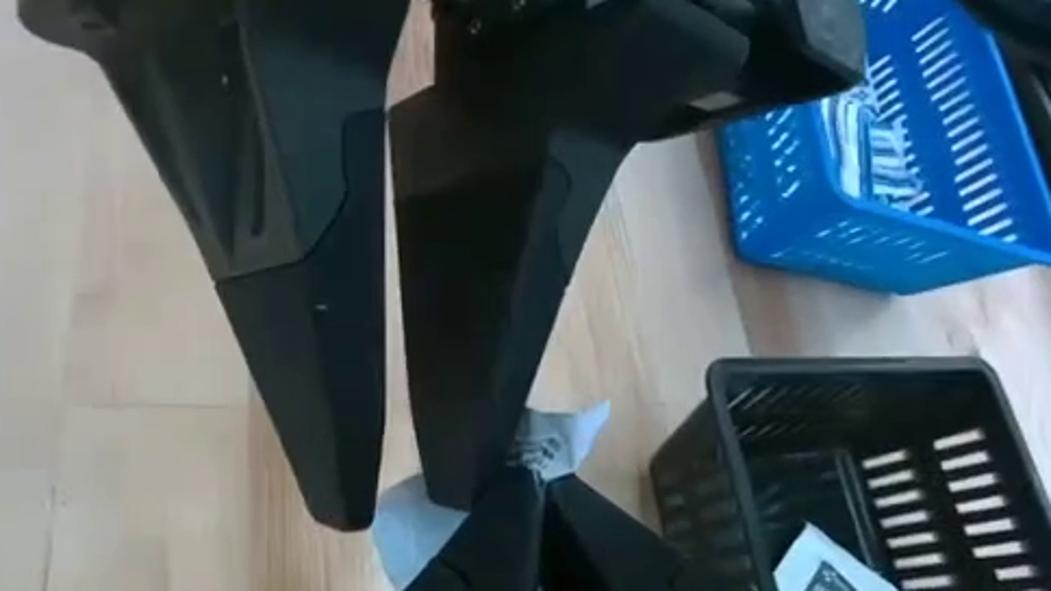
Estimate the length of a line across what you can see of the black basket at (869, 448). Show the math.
Actual size ≈ 11.1 cm
Edge pixels: (656, 501), (1043, 501)
Size in the image = 1043 - 656 = 387 px
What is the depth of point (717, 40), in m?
0.105
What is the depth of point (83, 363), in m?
0.176
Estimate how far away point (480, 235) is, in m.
0.105
